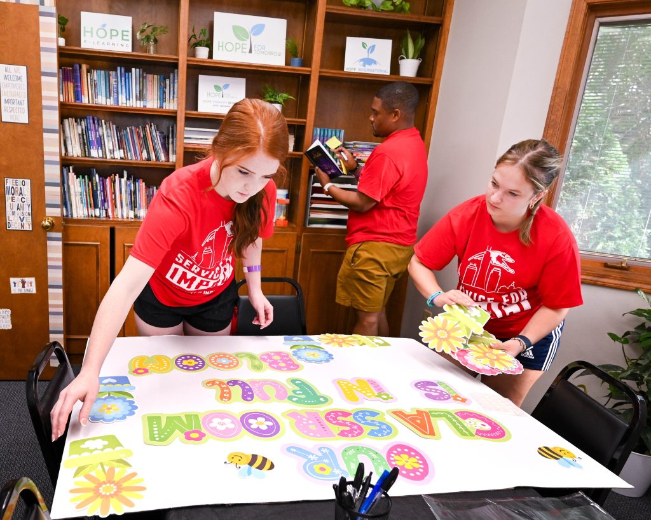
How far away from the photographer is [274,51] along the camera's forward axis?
302 centimetres

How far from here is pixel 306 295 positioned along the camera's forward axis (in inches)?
133

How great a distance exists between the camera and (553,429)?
4.91 ft

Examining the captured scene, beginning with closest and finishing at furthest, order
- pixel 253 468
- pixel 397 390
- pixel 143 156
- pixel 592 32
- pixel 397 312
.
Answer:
pixel 253 468
pixel 397 390
pixel 592 32
pixel 143 156
pixel 397 312

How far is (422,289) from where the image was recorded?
185 cm

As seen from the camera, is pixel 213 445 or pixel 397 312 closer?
pixel 213 445

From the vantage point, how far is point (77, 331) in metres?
3.00

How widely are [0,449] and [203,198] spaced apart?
5.40 feet

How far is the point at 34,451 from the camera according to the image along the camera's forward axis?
84.0 inches

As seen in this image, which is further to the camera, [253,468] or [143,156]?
[143,156]

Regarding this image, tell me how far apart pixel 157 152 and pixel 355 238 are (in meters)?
1.36

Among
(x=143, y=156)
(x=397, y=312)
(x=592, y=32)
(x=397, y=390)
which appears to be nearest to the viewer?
(x=397, y=390)

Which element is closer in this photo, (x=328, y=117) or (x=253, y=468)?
(x=253, y=468)

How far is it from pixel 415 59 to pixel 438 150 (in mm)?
625

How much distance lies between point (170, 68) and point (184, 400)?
8.21 feet

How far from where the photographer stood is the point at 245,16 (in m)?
2.94

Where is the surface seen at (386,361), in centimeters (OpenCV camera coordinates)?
(21, 35, 164)

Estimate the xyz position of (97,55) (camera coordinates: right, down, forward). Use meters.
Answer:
(-1.30, -1.17, 2.74)

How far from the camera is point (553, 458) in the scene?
1.20m

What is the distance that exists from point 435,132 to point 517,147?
172 centimetres

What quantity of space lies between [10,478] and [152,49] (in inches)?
92.6

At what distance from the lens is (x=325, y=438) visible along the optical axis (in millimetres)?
1149

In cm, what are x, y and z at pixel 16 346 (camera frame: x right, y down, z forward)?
(-176, 49, 273)
